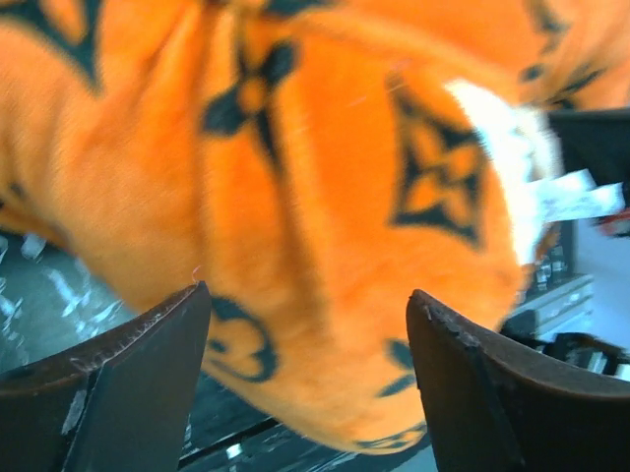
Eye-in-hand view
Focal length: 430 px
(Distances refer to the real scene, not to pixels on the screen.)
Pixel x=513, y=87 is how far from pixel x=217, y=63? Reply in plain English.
Pixel x=217, y=63 and pixel x=513, y=87 sit about 13.9 cm from each other.
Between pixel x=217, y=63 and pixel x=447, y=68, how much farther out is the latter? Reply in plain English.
Pixel x=447, y=68 is more remote from the camera than pixel x=217, y=63 by 2.4 cm.
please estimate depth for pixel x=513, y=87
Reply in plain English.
The image puts pixel x=513, y=87 at a depth of 20.2 cm.
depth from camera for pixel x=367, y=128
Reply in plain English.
Pixel x=367, y=128 is at a depth of 15.9 cm.
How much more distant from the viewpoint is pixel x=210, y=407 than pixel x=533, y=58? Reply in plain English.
The difference in camera distance, pixel x=210, y=407 minus pixel x=533, y=58, is 12.8 cm.
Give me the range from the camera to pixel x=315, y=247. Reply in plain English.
The estimated depth of pixel x=315, y=247 from the camera is 16.1 cm.
